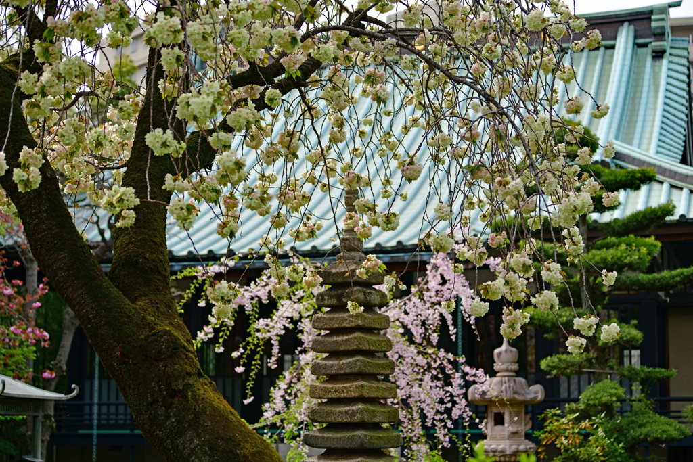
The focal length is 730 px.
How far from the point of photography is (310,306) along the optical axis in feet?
25.0

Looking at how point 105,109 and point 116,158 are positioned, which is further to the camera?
point 116,158

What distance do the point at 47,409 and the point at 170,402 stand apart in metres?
6.64

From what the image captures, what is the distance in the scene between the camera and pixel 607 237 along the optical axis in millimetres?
7992

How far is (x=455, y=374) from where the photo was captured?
8.23 meters

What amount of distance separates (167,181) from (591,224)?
20.6 feet

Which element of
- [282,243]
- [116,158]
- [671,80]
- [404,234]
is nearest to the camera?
[282,243]

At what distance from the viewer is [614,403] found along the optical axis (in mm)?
7477

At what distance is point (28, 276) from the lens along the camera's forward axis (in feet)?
32.1

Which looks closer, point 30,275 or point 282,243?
point 282,243

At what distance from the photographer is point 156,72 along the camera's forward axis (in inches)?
143

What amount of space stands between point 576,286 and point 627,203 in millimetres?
1753

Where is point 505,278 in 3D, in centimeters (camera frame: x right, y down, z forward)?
(69, 21, 319)

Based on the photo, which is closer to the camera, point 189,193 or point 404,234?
point 189,193

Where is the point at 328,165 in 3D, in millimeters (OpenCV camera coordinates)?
(-111, -407, 4539)

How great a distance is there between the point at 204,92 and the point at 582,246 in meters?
1.97

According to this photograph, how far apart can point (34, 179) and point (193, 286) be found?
17.9 feet

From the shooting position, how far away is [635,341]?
722cm

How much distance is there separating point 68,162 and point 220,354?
306 inches

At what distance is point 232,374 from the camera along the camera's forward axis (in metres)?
11.5

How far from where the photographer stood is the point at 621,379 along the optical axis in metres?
8.98

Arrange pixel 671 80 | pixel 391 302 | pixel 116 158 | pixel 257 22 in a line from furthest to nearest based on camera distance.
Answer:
pixel 671 80 > pixel 391 302 > pixel 116 158 > pixel 257 22

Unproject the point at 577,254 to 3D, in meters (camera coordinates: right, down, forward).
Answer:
(1.11, 0.11, 3.51)
